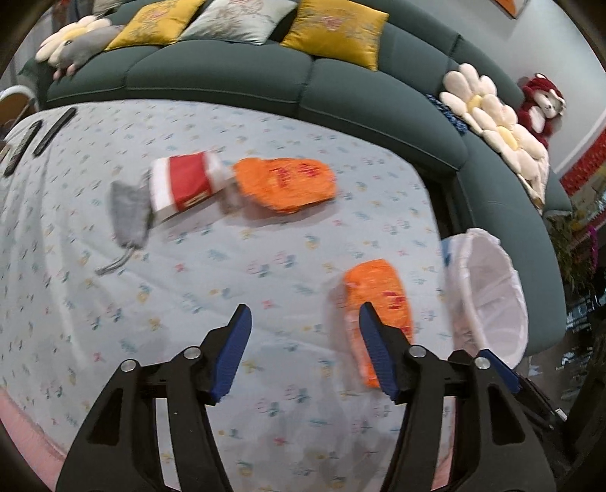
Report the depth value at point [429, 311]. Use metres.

0.268 metres

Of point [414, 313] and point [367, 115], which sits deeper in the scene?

point [367, 115]

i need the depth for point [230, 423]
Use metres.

0.159 metres

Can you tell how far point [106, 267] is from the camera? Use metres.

0.185 metres

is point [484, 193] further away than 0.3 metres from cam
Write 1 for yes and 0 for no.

1

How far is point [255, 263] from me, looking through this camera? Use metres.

0.241 metres

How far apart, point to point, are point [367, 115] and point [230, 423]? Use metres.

0.840 metres

